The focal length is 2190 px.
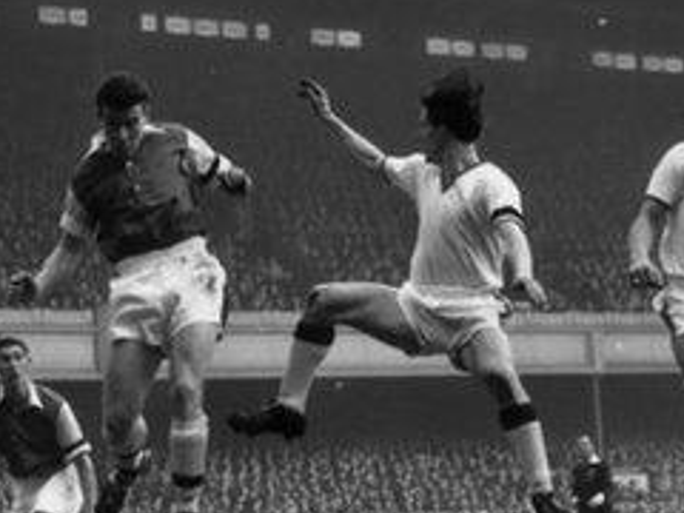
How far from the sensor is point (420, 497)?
3935 centimetres

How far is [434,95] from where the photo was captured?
446 inches

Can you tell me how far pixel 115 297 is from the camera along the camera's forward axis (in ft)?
39.3

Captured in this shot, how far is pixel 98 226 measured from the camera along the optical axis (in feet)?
39.4

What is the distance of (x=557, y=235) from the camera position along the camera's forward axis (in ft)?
149

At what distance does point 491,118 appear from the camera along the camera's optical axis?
156 ft

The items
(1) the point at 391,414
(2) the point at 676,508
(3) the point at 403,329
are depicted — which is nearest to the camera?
(3) the point at 403,329

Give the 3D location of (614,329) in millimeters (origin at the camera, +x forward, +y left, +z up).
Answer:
(43692, -5354, -1434)

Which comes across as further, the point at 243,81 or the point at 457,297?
the point at 243,81

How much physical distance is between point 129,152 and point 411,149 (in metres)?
34.6

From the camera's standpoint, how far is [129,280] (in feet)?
39.2

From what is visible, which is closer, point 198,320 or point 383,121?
point 198,320

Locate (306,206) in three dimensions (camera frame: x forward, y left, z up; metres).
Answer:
(42.83, 0.70, 0.97)

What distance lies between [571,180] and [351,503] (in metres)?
12.3

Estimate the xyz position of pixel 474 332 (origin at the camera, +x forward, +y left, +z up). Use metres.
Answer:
(11.70, -0.70, -0.40)

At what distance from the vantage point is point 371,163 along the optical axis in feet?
39.3

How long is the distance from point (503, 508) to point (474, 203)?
2473 centimetres

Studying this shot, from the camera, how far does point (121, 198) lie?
1185cm

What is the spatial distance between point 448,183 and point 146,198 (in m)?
1.63

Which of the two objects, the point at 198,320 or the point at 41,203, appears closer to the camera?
the point at 198,320

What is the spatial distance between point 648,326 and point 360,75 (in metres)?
8.11

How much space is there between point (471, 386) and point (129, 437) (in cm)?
3132

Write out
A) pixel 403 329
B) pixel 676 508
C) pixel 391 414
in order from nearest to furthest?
1. pixel 403 329
2. pixel 676 508
3. pixel 391 414
